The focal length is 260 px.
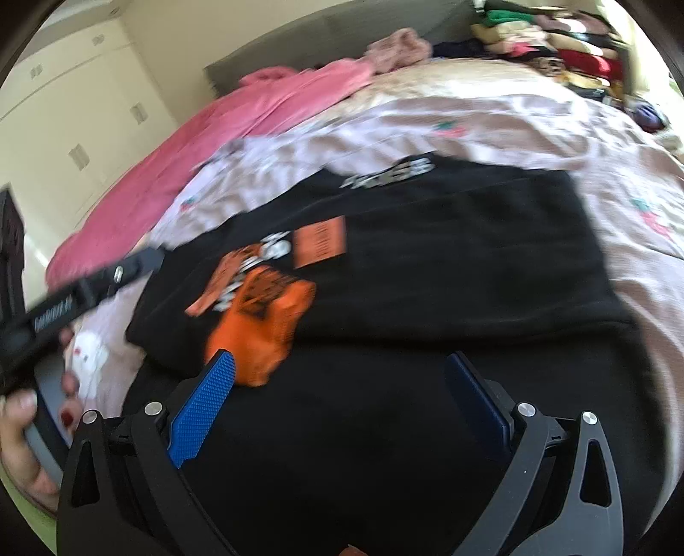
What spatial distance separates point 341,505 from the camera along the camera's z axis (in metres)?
0.09

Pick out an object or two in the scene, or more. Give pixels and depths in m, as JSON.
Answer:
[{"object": "orange cuff", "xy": [261, 325], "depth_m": 0.173}]

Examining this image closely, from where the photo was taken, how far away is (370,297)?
6.62 inches

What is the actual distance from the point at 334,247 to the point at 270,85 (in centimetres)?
95.0

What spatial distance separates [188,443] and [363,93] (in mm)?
1005

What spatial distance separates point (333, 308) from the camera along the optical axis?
0.17m

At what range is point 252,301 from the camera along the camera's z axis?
7.32 inches

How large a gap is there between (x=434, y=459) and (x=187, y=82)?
2.92 m

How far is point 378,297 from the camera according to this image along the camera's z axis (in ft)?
0.55

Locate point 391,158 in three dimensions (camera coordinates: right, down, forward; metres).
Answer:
(0.066, -0.154, 0.304)

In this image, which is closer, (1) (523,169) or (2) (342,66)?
(1) (523,169)

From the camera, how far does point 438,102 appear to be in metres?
0.38

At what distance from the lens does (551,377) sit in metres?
0.10

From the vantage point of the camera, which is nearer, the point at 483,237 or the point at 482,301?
the point at 482,301

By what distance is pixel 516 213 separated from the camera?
168mm

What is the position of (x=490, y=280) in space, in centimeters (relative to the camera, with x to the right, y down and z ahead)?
(9.6, 0.0, 14.8)

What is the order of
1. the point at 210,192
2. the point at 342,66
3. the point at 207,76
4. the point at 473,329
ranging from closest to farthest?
1. the point at 473,329
2. the point at 210,192
3. the point at 342,66
4. the point at 207,76

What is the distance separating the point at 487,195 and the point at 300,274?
0.17 m
